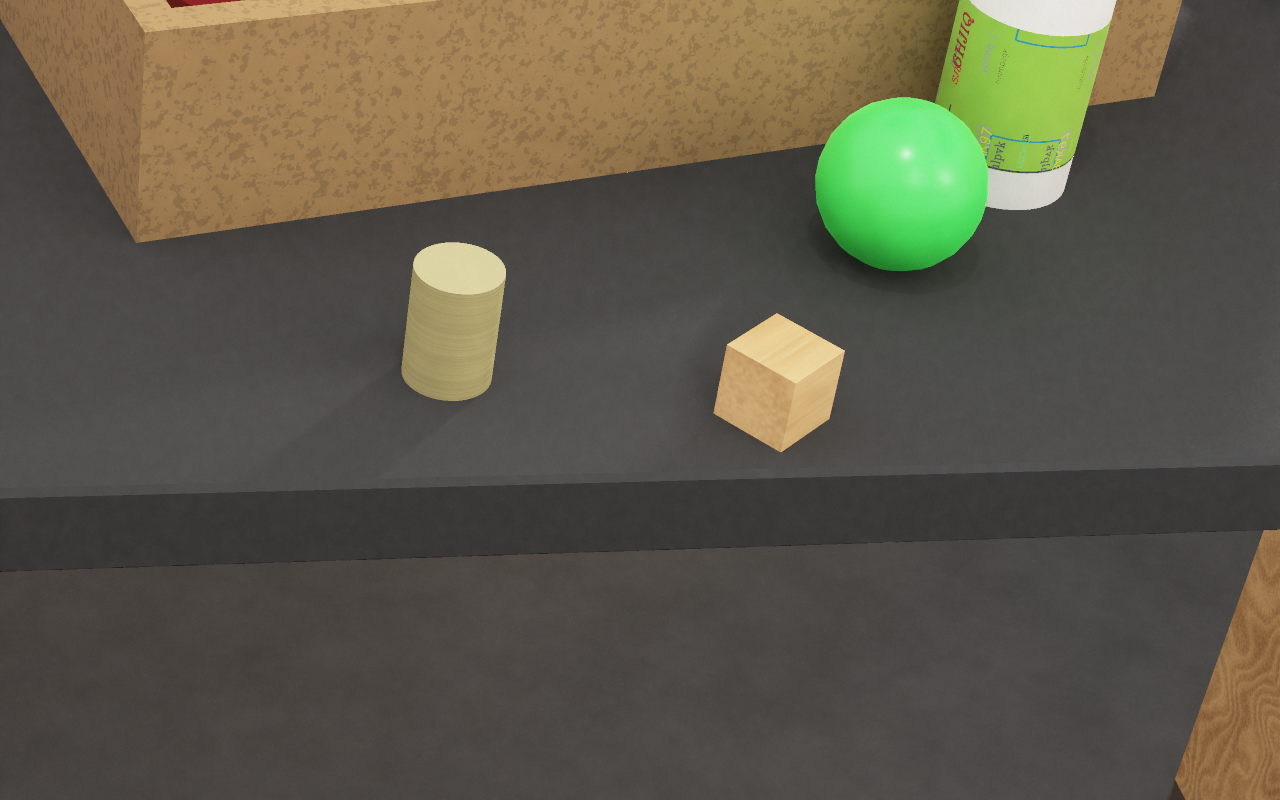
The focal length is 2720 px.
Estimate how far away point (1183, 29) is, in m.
1.079
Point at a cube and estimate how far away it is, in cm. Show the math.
Pixel: (778, 382)
Edge pixels: (749, 433), (806, 330)
Size in pixels = sqrt((806 - 749)^2 + (433 - 330)^2) = 118 px
True size: about 3.6 cm
Depth = focal length * true size / size in pixels = 2720 * 3.6 / 118 = 83.0 cm
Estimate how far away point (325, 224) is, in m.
0.877
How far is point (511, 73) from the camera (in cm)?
88.2
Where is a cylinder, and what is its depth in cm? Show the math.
Pixel: (453, 321)
Edge pixels: (444, 400), (462, 243)
Size in pixels = sqrt((462 - 444)^2 + (400 - 243)^2) = 158 px
True size: about 4.7 cm
Depth = focal length * true size / size in pixels = 2720 * 4.7 / 158 = 80.9 cm
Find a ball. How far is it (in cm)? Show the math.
Pixel: (902, 184)
Edge pixels: (815, 184), (988, 184)
Size in pixels = 988 - 815 = 173 px
True size: about 5.6 cm
Depth = focal length * true size / size in pixels = 2720 * 5.6 / 173 = 88.0 cm
